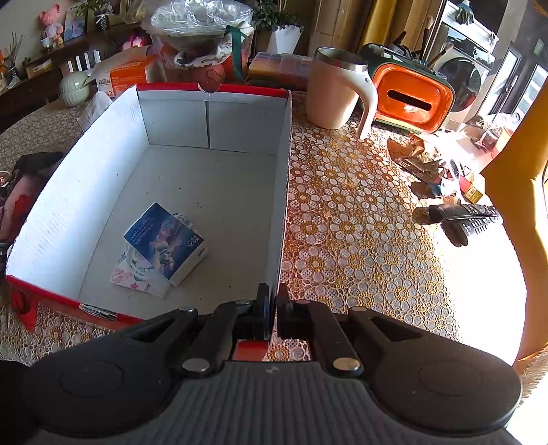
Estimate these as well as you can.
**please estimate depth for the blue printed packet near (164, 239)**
About 224 millimetres

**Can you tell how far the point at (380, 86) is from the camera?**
About 376 millimetres

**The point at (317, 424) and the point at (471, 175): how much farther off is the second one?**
About 330 millimetres

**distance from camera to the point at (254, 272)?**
About 250 millimetres

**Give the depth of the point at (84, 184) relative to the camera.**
About 209 millimetres

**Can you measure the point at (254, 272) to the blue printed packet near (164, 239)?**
About 93 millimetres

